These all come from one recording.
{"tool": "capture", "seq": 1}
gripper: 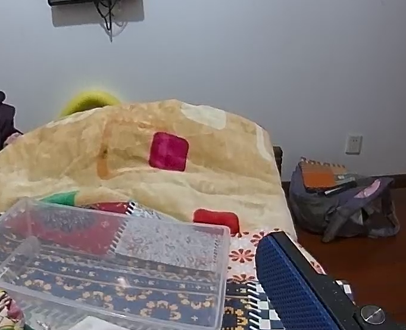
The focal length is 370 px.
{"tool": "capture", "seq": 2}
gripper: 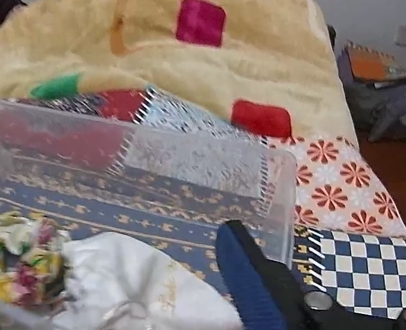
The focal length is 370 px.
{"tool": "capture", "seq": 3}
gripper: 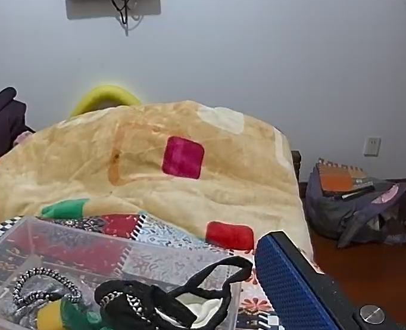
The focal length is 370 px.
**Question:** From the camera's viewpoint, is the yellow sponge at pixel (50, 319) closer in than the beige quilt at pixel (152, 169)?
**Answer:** yes

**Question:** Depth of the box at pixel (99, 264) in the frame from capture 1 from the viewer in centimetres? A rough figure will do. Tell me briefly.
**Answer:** About 43 centimeters from the camera.

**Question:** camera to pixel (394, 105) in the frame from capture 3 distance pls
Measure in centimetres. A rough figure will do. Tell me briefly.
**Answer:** Maybe 161 centimeters.

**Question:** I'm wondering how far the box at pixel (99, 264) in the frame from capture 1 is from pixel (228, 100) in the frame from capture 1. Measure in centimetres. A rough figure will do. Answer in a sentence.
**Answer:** I get 130 centimeters.

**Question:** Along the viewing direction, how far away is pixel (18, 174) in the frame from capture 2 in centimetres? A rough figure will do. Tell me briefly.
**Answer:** Somewhere near 31 centimeters.

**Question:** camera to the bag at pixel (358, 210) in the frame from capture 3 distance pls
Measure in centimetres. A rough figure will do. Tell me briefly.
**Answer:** Close to 134 centimeters.

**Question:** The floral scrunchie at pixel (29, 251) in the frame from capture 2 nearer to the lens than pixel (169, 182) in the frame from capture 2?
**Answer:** yes

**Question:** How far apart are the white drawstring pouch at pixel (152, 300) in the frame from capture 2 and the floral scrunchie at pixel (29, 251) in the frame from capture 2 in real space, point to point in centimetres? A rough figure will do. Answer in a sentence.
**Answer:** My estimate is 9 centimeters.

